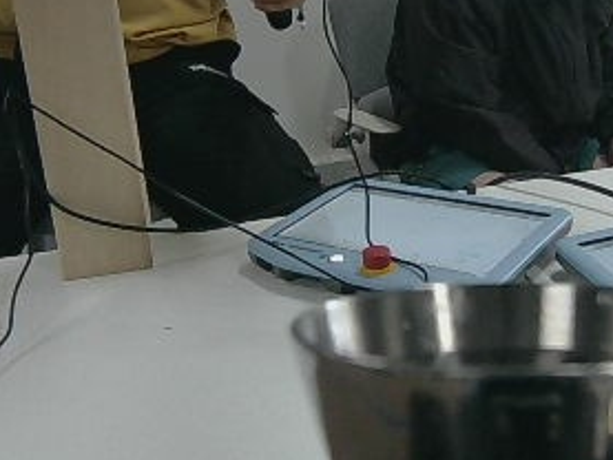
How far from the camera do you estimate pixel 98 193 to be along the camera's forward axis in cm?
111.3

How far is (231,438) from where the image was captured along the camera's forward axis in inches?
33.03

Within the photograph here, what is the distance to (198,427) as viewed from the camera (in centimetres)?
85.7

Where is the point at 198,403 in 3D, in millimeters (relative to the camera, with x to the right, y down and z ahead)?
(-89, 144, 892)

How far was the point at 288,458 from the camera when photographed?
806 millimetres

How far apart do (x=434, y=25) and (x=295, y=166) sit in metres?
0.56

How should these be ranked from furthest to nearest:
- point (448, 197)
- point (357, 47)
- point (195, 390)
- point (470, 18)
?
point (357, 47), point (470, 18), point (448, 197), point (195, 390)

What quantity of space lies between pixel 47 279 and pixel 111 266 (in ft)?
0.23

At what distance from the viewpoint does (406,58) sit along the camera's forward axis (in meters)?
1.88

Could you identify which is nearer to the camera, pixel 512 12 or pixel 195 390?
pixel 195 390

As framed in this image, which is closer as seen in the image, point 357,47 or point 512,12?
point 512,12

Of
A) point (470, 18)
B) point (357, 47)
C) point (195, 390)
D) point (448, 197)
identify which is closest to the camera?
point (195, 390)

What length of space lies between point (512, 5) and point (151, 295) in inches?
40.11

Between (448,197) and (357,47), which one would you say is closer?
(448,197)

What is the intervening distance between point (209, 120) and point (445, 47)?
1.879ft

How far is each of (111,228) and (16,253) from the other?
26.0cm

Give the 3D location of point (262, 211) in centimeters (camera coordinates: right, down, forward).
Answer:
(-5.5, -2.4, 132.5)

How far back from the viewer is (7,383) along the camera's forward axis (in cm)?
95.6

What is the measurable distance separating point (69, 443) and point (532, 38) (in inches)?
49.34

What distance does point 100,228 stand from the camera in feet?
3.69

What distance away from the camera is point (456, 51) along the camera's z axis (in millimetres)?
1788

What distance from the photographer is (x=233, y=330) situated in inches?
39.49

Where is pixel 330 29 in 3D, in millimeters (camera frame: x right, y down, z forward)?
(49, -414, 2112)
